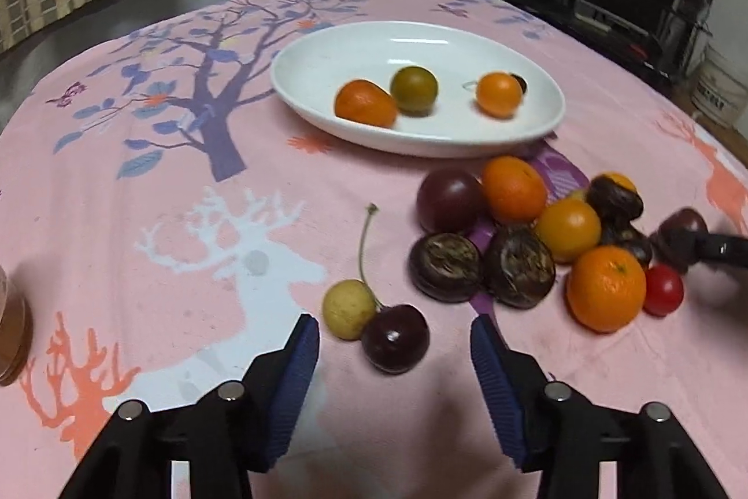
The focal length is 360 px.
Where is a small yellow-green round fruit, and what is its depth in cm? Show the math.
Location: (348, 304)
Edge pixels: (331, 333), (363, 284)
Apparent size = sqrt((363 - 331)**2 + (333 - 284)**2) = 59 px
Physical size ~ 2.6 cm
Distance = focal length * physical size / apparent size = 360 * 2.6 / 59 = 15.9 cm
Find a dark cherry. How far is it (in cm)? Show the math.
Location: (396, 336)
Edge pixels: (372, 363), (421, 314)
Apparent size = sqrt((421 - 372)**2 + (363 - 314)**2) = 69 px
Physical size ~ 2.9 cm
Distance = focal length * physical size / apparent size = 360 * 2.9 / 69 = 15.1 cm
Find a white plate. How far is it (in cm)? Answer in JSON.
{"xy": [310, 69], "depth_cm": 30.2}
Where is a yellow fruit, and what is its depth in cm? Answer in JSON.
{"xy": [566, 226], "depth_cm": 17.7}
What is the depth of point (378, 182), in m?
0.22
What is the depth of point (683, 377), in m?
0.14
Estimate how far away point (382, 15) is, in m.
0.47
